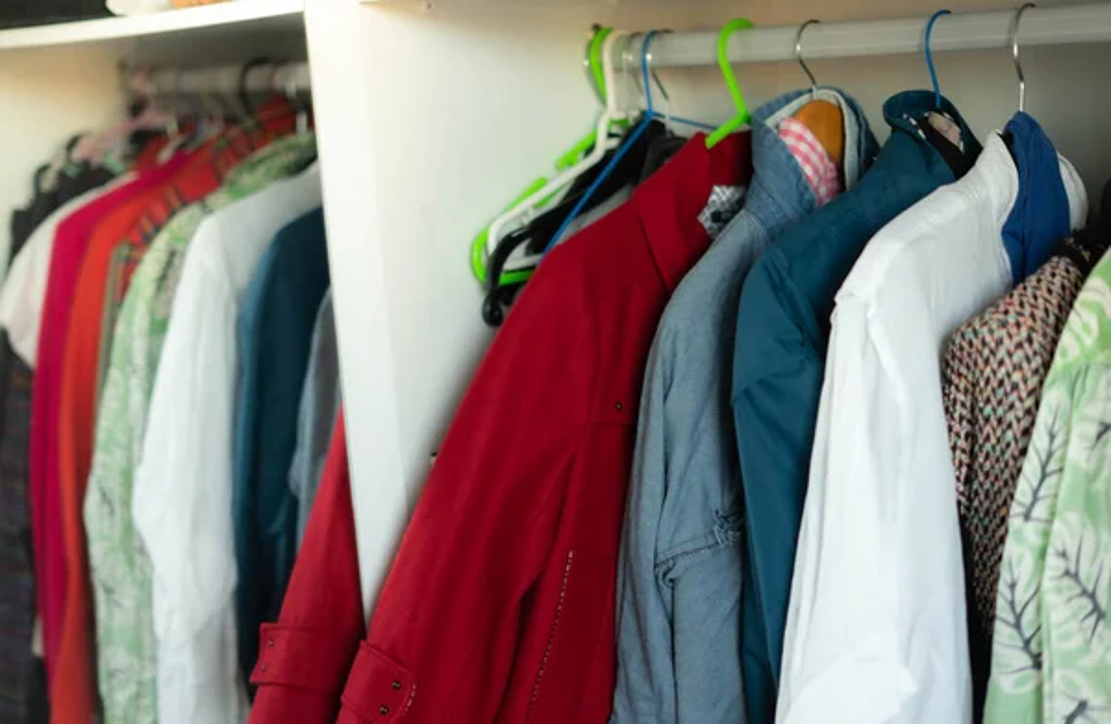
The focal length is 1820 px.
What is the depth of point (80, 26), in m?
2.173
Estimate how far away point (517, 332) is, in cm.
189.5
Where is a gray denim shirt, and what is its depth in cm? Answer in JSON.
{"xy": [315, 415], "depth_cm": 219.3}
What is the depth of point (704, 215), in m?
1.991
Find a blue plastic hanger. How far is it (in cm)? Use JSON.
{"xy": [628, 139], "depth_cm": 215.8}
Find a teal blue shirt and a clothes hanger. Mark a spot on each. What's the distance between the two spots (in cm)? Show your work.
Teal blue shirt: pixel (271, 417), depth ≈ 221.8 cm
Clothes hanger: pixel (560, 163), depth ≈ 218.0 cm
Gap in the image plane ≈ 46.5 cm
Depth gap = 221.8 - 218.0 = 3.8 cm
Straight-line distance = sqrt(gap in the image plane^2 + depth gap^2) = sqrt(46.5^2 + 3.8^2) = 46.7 cm
